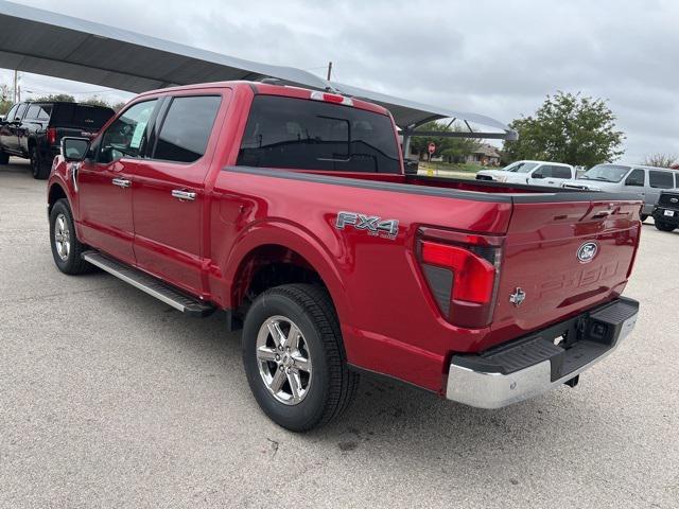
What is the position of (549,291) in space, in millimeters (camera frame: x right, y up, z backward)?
(988, -173, -2508)

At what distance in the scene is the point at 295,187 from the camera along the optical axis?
2791 millimetres

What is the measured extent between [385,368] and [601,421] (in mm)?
1756

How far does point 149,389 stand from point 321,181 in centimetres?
172

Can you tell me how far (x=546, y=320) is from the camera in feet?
8.55

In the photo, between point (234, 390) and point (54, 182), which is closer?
point (234, 390)

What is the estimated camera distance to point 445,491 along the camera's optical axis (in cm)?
252

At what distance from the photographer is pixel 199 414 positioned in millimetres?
3037

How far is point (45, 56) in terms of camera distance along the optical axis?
693 inches

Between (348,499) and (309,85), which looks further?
(309,85)

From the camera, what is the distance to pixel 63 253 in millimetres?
5586

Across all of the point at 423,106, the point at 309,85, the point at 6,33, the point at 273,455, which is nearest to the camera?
the point at 273,455

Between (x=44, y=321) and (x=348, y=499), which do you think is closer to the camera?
(x=348, y=499)

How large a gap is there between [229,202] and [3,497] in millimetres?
1787

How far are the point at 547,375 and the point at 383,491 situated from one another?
925mm

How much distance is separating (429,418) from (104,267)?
293 centimetres

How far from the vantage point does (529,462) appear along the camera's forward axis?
2.82 m

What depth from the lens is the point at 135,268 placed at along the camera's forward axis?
14.2 ft

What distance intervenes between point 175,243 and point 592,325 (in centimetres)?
266

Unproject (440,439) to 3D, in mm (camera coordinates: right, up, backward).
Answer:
(568, -1038, -2982)

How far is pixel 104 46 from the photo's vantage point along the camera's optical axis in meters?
16.0

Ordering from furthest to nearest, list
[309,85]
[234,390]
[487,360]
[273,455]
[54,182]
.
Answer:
[309,85], [54,182], [234,390], [273,455], [487,360]

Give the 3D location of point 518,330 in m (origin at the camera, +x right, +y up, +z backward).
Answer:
(0.81, -0.35, -2.42)
